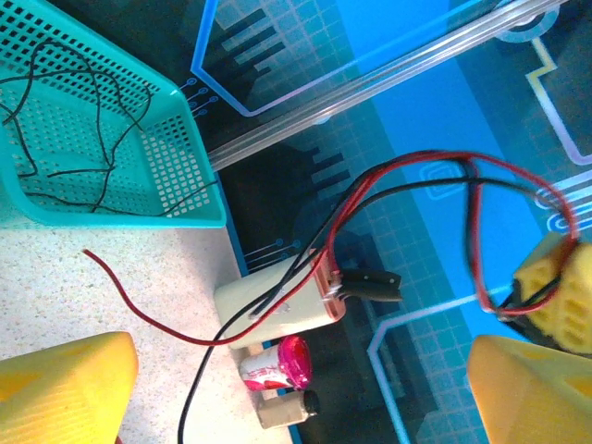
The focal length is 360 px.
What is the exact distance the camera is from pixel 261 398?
2.246ft

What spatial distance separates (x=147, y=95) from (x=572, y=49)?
790 mm

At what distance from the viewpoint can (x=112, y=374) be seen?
0.084m

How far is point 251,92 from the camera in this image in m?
0.719

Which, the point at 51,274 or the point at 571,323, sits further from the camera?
the point at 51,274

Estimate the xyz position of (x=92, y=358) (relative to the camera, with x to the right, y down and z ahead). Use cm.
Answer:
(-4.4, 3.0, 7.7)

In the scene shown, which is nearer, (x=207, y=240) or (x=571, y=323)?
(x=571, y=323)

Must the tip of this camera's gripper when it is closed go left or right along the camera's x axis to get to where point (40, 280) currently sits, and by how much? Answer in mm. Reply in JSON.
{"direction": "left", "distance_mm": 270}

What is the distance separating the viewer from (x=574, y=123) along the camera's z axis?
673 millimetres

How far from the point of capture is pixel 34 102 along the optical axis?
451 millimetres

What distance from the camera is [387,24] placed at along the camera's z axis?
660 mm

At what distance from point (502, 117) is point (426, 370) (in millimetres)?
532

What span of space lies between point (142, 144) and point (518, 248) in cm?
72.0

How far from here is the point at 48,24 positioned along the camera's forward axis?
1.314 feet

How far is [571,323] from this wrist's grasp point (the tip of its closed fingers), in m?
0.167

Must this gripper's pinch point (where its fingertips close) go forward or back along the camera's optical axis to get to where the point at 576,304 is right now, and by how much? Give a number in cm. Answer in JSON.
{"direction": "forward", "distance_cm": 8.1}

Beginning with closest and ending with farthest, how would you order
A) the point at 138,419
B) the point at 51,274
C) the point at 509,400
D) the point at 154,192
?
the point at 509,400
the point at 51,274
the point at 138,419
the point at 154,192

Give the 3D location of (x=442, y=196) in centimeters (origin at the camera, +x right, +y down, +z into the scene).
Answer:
(30.4, -5.2, 74.3)

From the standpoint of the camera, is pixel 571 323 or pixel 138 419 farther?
pixel 138 419

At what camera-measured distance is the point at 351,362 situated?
0.771 metres

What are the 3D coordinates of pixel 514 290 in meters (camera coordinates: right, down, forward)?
(0.128, 0.041, 0.208)

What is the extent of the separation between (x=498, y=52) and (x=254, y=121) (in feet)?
1.744

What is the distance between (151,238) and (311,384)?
0.481 metres

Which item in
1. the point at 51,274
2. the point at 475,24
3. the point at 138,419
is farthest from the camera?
the point at 475,24

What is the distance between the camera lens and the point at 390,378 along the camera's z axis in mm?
742

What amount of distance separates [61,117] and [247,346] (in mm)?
501

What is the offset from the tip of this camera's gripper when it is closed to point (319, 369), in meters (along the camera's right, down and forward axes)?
(0.051, 0.292, 0.697)
